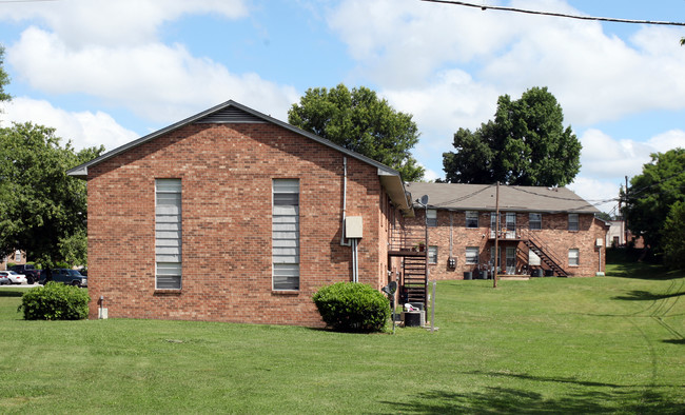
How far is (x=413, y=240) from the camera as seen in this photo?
176ft

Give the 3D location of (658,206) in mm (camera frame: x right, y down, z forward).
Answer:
(30019, -50, 68625)

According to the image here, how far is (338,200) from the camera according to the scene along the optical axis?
2469 centimetres

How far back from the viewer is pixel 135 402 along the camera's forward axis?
35.9 feet

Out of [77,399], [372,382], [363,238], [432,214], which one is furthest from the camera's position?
[432,214]

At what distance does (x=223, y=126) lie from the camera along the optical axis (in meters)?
24.9

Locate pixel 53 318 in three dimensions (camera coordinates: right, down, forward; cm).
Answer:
(-954, 367, 2380)

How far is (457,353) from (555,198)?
44.5 meters

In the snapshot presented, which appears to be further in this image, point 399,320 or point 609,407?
point 399,320

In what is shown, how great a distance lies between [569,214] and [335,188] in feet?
127

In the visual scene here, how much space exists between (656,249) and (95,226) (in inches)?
2310

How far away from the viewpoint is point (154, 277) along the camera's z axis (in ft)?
82.0

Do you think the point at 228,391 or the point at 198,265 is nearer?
the point at 228,391

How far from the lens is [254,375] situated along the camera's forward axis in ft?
44.8

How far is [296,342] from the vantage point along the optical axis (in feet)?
63.3

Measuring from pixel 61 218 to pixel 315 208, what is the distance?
24398mm

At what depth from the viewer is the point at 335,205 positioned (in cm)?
2470

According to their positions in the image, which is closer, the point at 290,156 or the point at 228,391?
the point at 228,391

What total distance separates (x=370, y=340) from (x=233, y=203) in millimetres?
7390

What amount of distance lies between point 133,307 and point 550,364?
14457 mm

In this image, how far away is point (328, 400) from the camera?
37.5 ft

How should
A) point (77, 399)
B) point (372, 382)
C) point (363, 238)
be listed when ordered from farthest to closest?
point (363, 238) > point (372, 382) > point (77, 399)

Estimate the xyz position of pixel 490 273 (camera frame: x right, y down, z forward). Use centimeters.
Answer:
(1158, 515, 5641)
